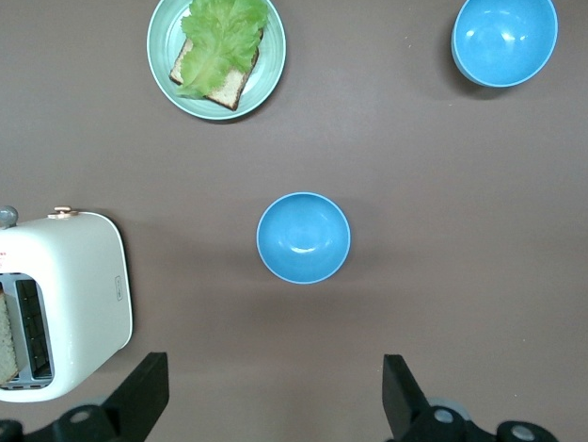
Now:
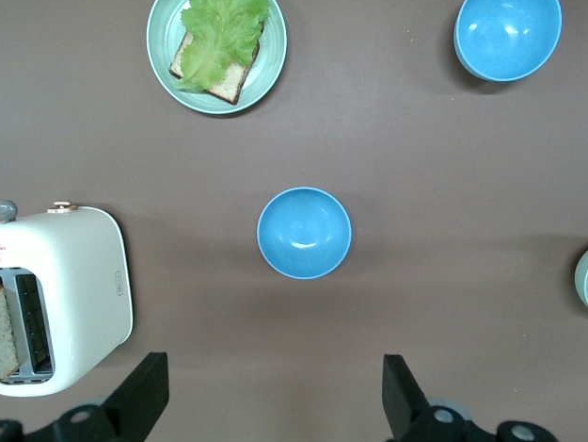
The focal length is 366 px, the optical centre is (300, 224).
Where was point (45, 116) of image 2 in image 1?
[46, 122]
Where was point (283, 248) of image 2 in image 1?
[283, 253]
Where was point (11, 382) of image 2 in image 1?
[11, 387]
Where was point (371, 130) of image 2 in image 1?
[369, 135]
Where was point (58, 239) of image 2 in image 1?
[59, 245]
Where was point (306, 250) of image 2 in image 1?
[305, 254]
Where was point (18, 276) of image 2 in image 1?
[18, 281]
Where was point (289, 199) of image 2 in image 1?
[288, 204]
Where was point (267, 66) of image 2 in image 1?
[267, 72]
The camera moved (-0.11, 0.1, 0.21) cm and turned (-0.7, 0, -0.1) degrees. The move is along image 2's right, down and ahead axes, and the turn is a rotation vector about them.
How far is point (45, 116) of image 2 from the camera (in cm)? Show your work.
Match in image 1: (46, 122)
Lens distortion: small
Without the rotation = (46, 122) rotated by (0.7, 0, 0.1) degrees = (45, 117)
Disparity in y = 117 - 116 = 1 px, too small to triangulate
Depth by eye: about 55.8 cm
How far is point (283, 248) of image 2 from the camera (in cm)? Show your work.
Match in image 1: (283, 253)
Lens distortion: small
Without the rotation = (283, 253) rotated by (0.7, 0, 0.1) degrees = (283, 248)
Disparity in x = 283 - 283 = 0 px, too small to triangulate
Depth by eye: about 55.7 cm
